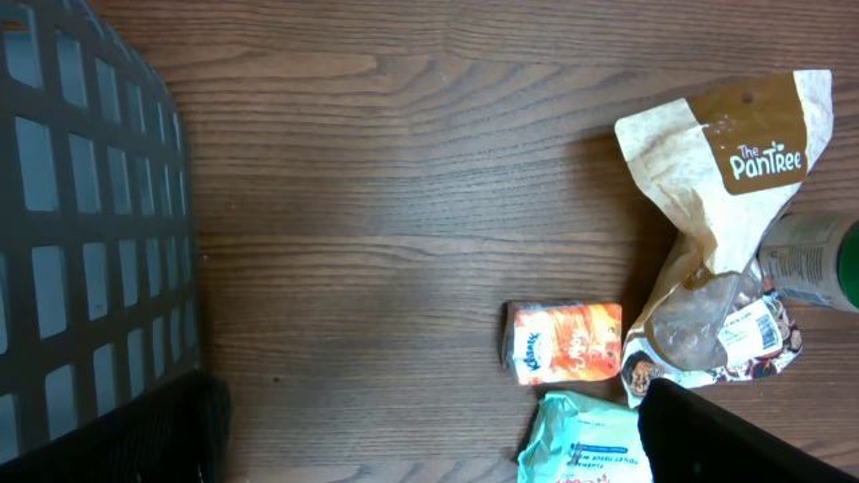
Without moving the gripper, would the tan Pantree pouch need to be moved left to get in line with it? Yes or no? -> yes
Is the teal wipes pack to the right of the fingers? Yes or no? -> yes
Relative to the snack bag at (561, 334), where is the teal wipes pack at (583, 450) along the camera's left/right, up/down and forward/back axes? Roughly is fine. -> right by 1 inch / down by 3 inches / forward by 0 inches
Would the gripper's fingertips need to travel more than 6 inches in a straight line to reach the white barcode label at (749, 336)? Yes or no? -> yes
